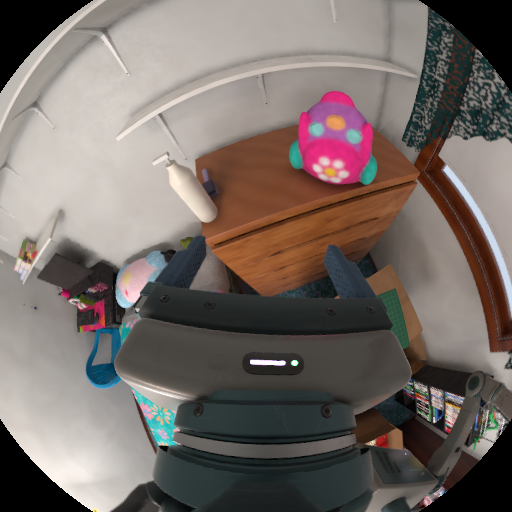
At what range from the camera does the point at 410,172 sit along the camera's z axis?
483 mm

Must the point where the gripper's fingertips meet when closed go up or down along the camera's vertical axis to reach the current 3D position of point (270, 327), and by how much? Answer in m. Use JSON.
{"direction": "down", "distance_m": 0.032}

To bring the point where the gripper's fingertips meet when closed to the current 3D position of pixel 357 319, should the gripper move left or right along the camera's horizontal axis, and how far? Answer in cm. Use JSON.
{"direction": "right", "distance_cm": 3.3}

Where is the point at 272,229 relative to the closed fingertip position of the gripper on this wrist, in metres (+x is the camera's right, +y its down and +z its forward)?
(0.043, -0.078, 0.413)

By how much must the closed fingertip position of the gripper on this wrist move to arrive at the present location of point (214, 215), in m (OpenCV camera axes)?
(-0.142, -0.123, 0.399)

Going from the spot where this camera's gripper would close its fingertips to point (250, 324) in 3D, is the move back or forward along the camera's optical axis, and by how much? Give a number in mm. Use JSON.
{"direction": "back", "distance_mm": 100}

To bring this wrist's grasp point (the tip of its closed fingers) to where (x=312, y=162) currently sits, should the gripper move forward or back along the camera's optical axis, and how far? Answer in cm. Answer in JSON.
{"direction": "forward", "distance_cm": 30.2}

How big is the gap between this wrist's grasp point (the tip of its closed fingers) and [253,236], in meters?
0.424

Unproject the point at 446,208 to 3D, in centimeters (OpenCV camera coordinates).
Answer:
(90.8, -22.6, 50.7)

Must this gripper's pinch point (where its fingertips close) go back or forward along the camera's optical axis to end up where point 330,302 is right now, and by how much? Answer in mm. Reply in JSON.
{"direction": "back", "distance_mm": 89}

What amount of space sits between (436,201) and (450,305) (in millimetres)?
595

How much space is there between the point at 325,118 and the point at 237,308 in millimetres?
491

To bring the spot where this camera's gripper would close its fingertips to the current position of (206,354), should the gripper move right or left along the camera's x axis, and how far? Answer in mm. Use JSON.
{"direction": "left", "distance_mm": 25}

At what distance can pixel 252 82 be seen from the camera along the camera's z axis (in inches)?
19.59

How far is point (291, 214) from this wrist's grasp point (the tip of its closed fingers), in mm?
427

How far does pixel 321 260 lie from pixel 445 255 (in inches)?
29.91

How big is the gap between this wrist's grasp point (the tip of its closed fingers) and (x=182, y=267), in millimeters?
77

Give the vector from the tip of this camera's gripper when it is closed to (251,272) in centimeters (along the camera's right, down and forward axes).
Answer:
(-3.1, 8.5, 71.1)

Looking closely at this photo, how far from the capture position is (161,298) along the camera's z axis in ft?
0.231

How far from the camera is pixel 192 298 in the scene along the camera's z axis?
7.3cm
